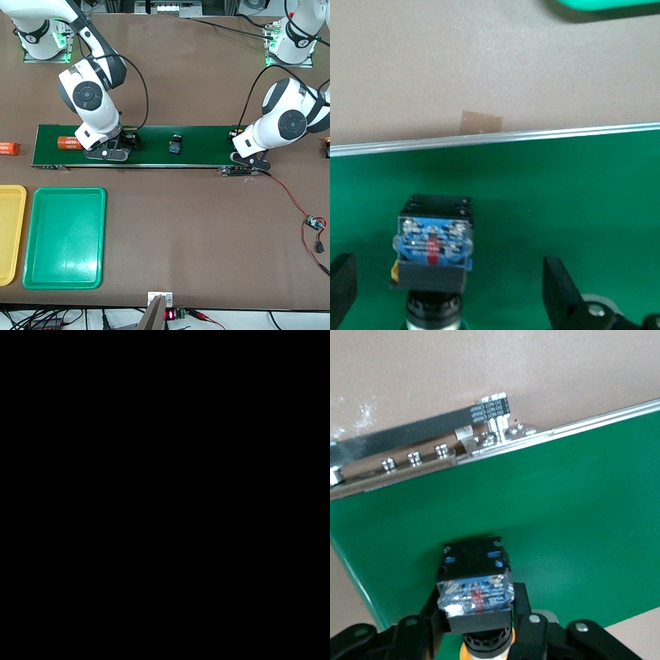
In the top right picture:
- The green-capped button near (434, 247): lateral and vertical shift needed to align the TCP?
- 0.7 cm to the left and 1.8 cm up.
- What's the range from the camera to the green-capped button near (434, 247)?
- 14.1 cm.
